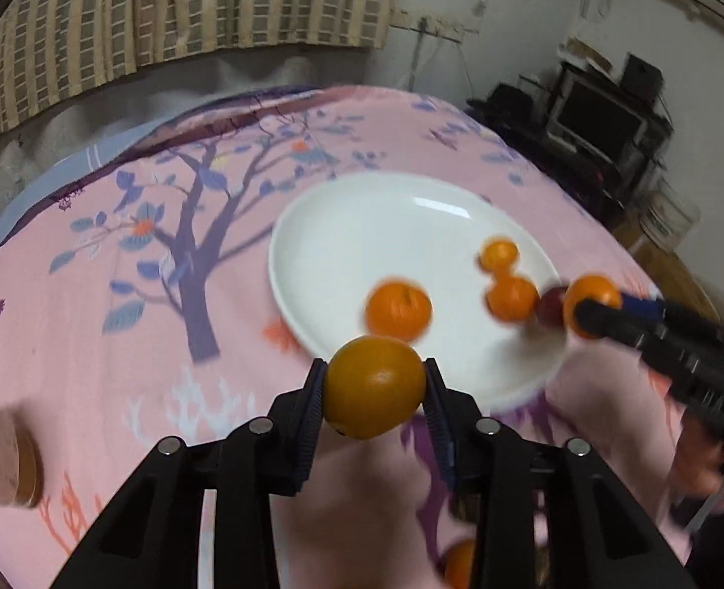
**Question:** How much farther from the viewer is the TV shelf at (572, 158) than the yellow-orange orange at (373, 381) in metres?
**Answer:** approx. 0.783m

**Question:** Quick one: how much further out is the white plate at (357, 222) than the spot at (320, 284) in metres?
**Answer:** approx. 0.053m

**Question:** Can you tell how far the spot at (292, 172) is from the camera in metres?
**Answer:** approx. 0.349m

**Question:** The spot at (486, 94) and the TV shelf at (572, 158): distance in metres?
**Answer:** approx. 0.529m

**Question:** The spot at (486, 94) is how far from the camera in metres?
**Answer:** approx. 1.127m

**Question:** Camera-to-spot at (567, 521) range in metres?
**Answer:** approx. 0.043m

